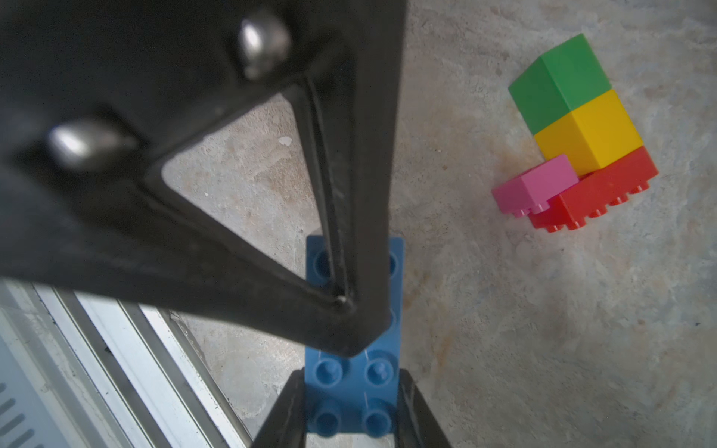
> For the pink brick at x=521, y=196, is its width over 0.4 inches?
Yes.
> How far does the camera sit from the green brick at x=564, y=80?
6.2 inches.
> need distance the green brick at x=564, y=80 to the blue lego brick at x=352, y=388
8.2 inches.
